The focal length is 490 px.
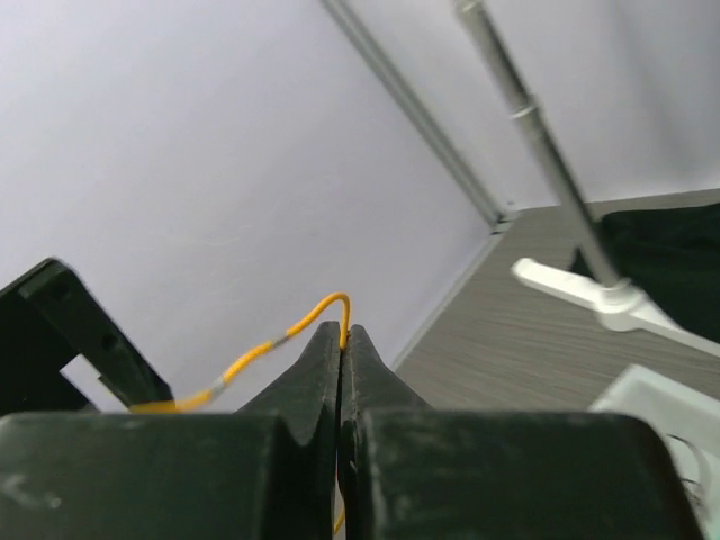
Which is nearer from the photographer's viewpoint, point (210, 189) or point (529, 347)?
point (529, 347)

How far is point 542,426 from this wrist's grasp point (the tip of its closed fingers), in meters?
0.12

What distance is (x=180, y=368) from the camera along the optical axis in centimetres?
70.7

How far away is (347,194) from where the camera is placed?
0.81m

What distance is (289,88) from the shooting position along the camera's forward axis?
0.76 m

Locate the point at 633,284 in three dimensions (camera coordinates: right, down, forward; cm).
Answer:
(28.4, 1.5, 50.7)

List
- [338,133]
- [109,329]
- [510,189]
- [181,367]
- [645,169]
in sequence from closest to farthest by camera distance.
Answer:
[109,329], [645,169], [181,367], [338,133], [510,189]

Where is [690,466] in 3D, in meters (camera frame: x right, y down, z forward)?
(0.250, 0.149, 0.368)

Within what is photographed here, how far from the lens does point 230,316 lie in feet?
2.42

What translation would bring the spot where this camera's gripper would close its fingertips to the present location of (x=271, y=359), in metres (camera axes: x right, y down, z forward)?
(-0.134, 0.122, 0.621)

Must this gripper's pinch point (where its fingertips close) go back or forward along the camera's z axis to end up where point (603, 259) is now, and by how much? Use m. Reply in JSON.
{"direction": "forward", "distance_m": 0.350}

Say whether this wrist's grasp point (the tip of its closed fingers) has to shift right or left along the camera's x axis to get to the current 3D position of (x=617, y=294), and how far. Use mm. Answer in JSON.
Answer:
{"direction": "right", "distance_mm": 276}

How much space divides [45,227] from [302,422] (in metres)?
0.69

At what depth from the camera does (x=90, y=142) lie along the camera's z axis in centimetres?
64.3

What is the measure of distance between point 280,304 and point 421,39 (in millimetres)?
462

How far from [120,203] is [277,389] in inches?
26.05

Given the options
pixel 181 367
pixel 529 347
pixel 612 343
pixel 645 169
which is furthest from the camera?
pixel 181 367

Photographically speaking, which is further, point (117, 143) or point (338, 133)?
point (338, 133)

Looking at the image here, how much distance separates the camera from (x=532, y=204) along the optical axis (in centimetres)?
85.5

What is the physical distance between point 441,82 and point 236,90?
0.32 metres

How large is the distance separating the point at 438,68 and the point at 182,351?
1.910 ft

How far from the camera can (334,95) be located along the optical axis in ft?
2.61

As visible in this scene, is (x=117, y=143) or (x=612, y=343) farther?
(x=117, y=143)

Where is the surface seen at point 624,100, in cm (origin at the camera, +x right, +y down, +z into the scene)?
(32.4, -20.7, 59.9)

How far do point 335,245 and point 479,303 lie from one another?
0.818ft

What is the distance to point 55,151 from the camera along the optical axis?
62.4 centimetres

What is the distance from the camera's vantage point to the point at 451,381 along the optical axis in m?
0.65
